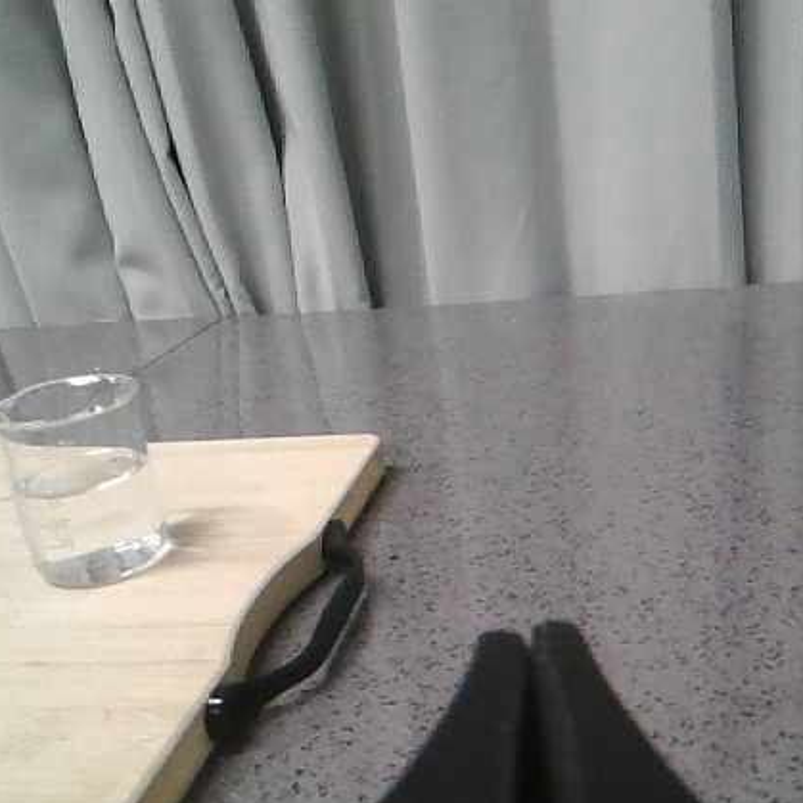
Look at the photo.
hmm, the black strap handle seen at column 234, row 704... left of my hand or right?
left
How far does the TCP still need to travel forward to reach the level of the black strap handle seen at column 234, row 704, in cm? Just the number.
11
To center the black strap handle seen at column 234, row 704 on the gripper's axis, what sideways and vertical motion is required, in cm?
left: 8; down: 8
